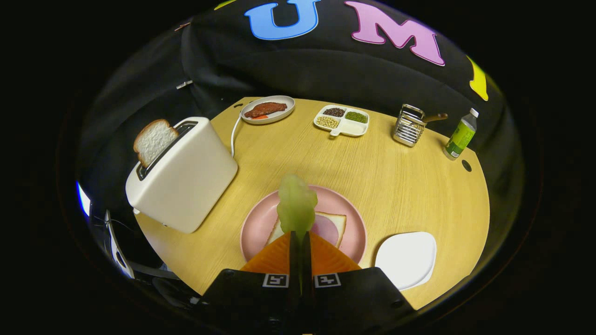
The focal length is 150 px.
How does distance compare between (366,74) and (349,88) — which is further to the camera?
(349,88)

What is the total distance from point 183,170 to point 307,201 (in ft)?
0.664

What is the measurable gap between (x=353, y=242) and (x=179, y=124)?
0.415 m

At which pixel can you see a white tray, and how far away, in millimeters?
(407, 258), 179 millimeters

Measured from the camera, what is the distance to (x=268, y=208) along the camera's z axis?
255 millimetres

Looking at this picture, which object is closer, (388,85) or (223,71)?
(388,85)

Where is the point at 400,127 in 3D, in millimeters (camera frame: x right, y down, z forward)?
(277, -149, 348)

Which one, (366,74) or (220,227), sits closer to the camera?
(220,227)

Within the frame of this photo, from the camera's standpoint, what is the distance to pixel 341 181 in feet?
1.005

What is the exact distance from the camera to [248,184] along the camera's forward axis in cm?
31.7

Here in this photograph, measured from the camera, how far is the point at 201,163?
22.6cm

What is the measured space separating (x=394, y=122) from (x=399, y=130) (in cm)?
12.1

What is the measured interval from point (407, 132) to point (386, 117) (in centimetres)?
17.6

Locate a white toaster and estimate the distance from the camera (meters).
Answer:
[186, 174], 0.199 meters

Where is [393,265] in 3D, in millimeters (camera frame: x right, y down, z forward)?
(153, 178, 176)

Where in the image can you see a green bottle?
(460, 135)

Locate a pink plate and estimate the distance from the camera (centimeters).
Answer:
(260, 218), 24.2 centimeters

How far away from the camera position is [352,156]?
35.0 centimetres

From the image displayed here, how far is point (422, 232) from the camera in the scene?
20.4cm

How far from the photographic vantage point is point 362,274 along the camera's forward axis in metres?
0.062

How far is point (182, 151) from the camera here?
0.181 m

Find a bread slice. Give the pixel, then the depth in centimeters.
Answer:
[336, 224], 22.5 centimeters

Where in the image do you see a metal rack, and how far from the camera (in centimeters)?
(409,124), 31.6 centimeters
